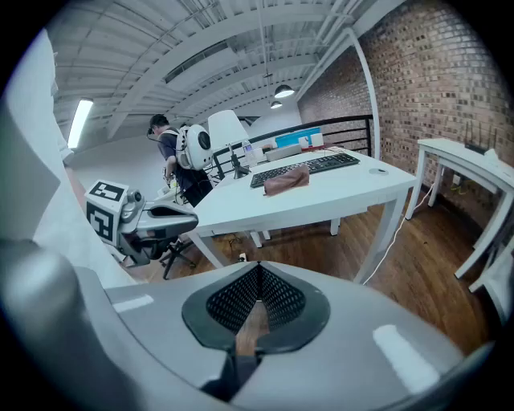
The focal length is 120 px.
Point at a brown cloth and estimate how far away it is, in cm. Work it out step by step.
Position in the image: (297, 177)
Edges: (264, 187), (308, 173)
Apparent size = √((308 - 264)² + (187 - 173)²) = 46 px
Actual size ≈ 14.3 cm
Distance from the camera = focal length × actual size / apparent size = 120 × 14.3 / 46 = 37.3 cm
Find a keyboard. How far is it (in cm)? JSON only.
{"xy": [320, 164], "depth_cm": 42.5}
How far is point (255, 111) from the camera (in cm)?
500.5
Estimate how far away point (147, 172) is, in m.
3.088
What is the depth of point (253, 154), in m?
0.874
